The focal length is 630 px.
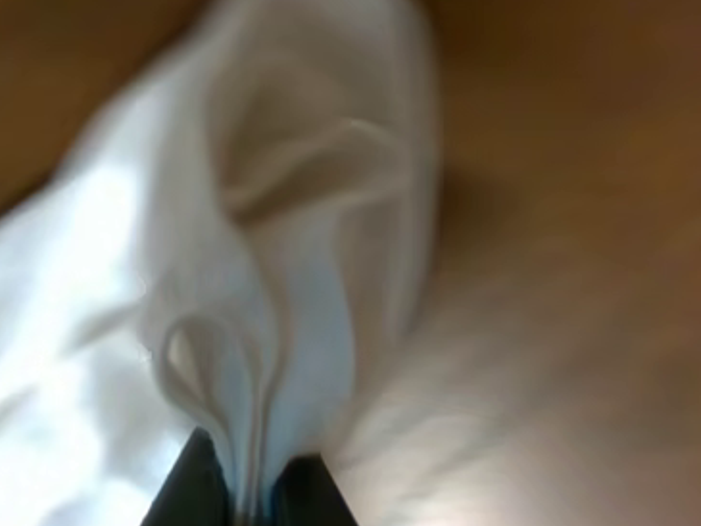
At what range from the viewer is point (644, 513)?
0.171m

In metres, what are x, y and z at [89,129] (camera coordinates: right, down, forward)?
(-0.066, -0.034, 0.149)

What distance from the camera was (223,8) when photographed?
5.55 inches

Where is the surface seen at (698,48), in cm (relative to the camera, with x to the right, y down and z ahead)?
(7.2, -4.5, 14.2)

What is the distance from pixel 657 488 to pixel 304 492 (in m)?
0.129

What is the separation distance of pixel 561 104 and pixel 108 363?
128 mm

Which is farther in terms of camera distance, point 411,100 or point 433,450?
point 433,450

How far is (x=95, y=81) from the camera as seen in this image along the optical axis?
0.479 ft

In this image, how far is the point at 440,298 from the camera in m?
0.158

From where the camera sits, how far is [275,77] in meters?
0.141

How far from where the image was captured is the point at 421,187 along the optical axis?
0.493 feet

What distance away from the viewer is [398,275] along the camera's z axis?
0.514 ft

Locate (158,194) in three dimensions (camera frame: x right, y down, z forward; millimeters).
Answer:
(-47, -17, 146)

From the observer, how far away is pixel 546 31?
141 millimetres

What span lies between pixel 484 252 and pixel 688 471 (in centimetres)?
7.5

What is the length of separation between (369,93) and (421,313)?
5.5cm

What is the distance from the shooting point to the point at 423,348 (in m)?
0.162

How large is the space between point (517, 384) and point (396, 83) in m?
0.080

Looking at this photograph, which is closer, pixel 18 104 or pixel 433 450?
pixel 18 104

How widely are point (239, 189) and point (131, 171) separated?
2.7 cm
